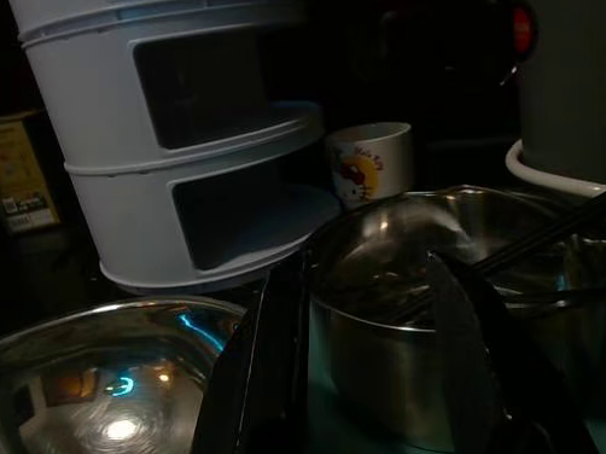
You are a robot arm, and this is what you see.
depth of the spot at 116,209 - 38.5 centimetres
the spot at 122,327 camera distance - 21.1 centimetres
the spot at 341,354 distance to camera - 21.7 centimetres
